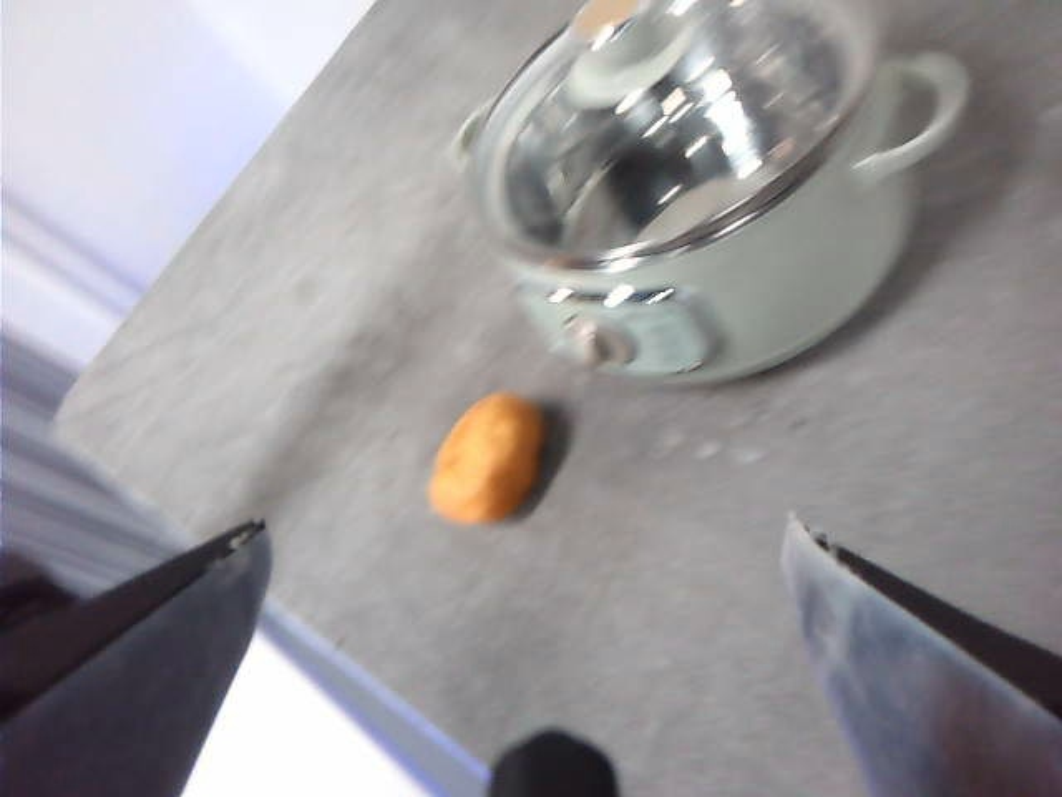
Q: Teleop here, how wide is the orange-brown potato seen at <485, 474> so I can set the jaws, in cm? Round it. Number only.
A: 6
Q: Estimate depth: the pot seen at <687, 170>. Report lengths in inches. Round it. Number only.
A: 21
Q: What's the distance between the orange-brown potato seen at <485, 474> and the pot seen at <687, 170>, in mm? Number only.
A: 262
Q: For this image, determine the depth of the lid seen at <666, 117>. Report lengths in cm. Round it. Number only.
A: 51
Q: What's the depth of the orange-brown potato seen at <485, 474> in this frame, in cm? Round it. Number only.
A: 45
